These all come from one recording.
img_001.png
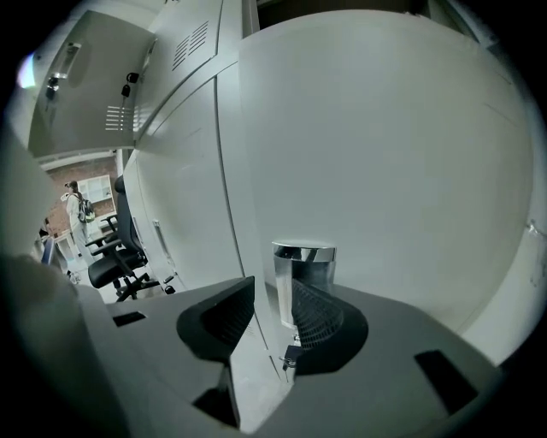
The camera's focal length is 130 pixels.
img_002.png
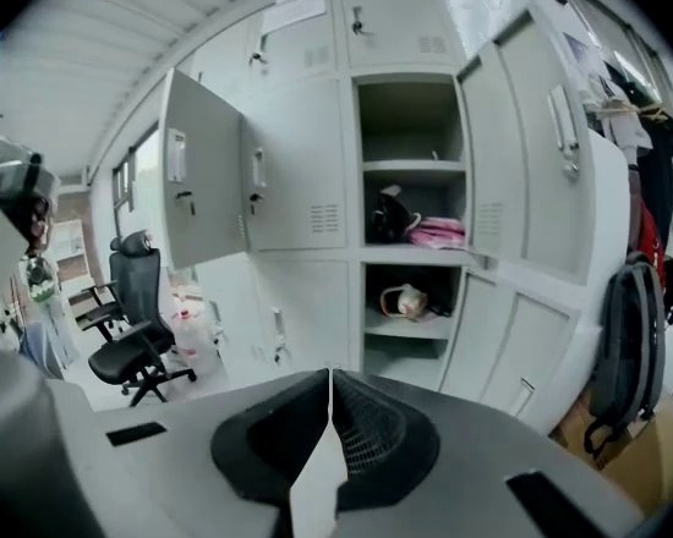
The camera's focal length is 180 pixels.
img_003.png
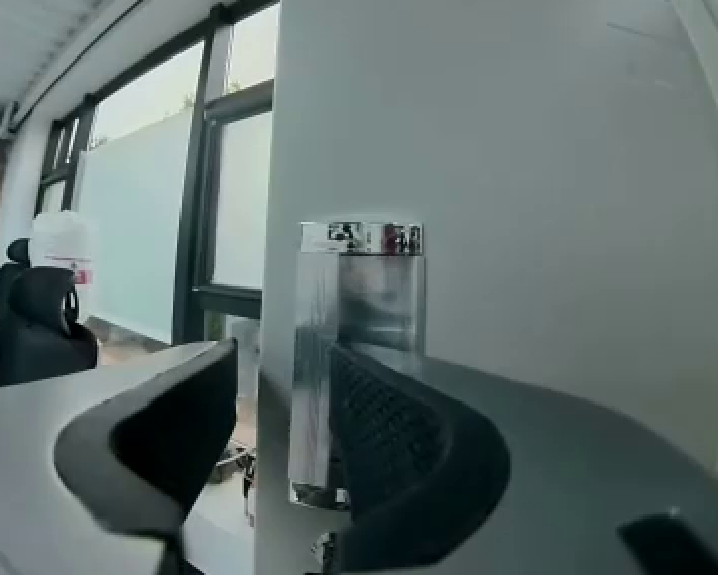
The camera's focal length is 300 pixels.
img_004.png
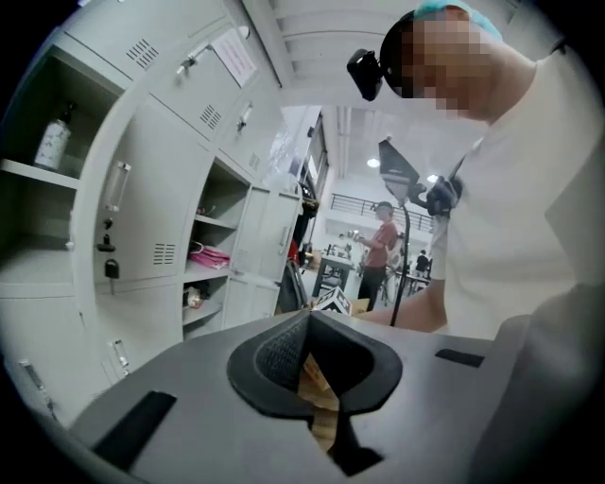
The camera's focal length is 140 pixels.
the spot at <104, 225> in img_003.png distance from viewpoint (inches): 60.5
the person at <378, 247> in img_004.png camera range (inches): 64.0
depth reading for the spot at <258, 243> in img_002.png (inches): 19.5
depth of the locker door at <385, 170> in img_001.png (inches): 2.2
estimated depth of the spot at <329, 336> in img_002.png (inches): 20.0
